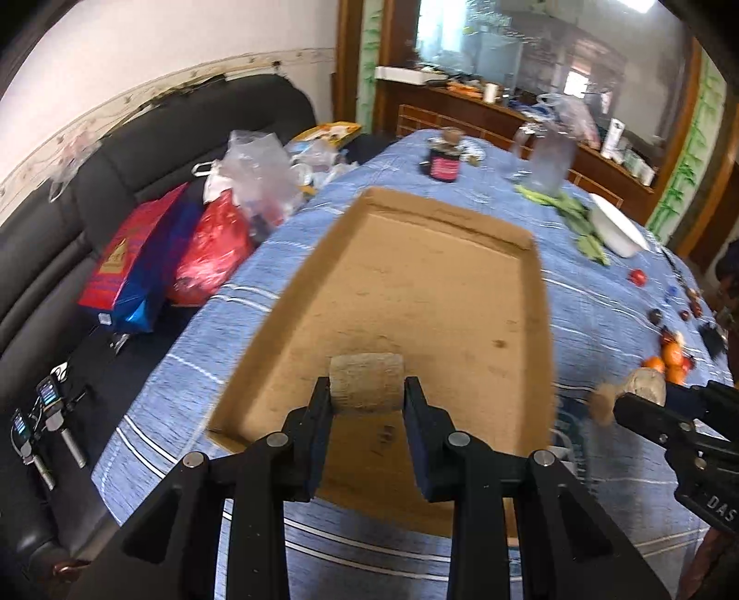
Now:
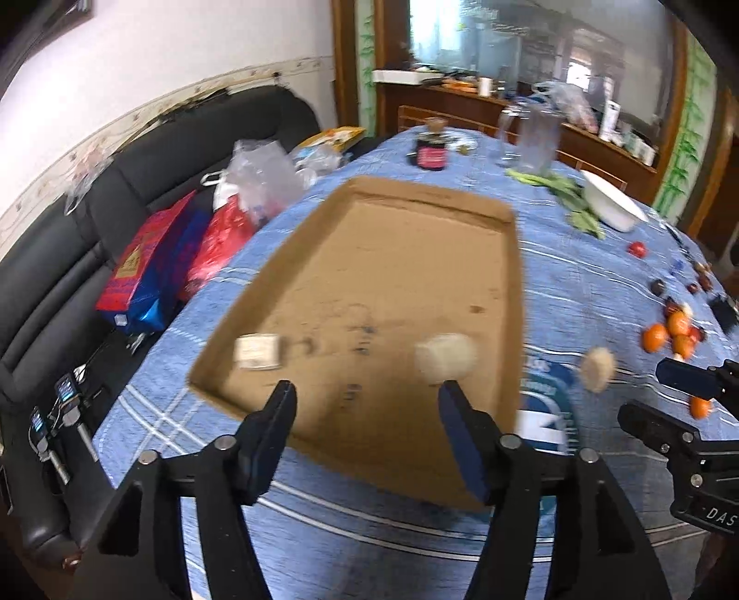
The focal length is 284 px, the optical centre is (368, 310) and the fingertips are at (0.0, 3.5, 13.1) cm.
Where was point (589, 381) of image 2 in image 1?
[597, 415]
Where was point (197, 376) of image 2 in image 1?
[217, 424]
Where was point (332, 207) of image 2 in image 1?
[347, 220]
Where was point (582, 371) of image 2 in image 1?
[592, 406]
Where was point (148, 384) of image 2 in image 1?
[154, 424]
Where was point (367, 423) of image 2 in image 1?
[393, 466]
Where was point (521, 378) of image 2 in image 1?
[549, 421]
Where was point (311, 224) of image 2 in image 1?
[328, 240]
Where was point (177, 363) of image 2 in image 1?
[185, 400]
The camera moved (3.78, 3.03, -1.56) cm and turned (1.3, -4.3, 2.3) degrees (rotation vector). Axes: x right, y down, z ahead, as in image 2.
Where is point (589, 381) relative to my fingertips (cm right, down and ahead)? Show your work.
Same point in image 1: (597, 415)
Lens distortion: too large to triangulate
Depth ~ 17.6 cm
Right of the camera ~ 18.2 cm
Down from the camera ~ 5.9 cm
Offset = (right, down, depth) - fingertips = (18.2, 5.9, 17.6) - (0.0, 3.5, 13.1) = (18.2, 2.4, 4.5) cm
Would closing now pinch that exact spot? no
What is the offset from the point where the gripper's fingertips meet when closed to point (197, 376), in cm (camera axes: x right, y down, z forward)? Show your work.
Same point in image 1: (217, 424)
Lens distortion: too large to triangulate
Depth ~ 16.6 cm
Right of the camera ~ -11.7 cm
Down from the camera ~ 4.6 cm
Offset = (right, down, depth) - fingertips = (-11.7, 4.6, 16.6) - (0.0, 3.5, 13.1) = (-11.7, 1.1, 3.5) cm
Would closing now pinch that exact spot? no
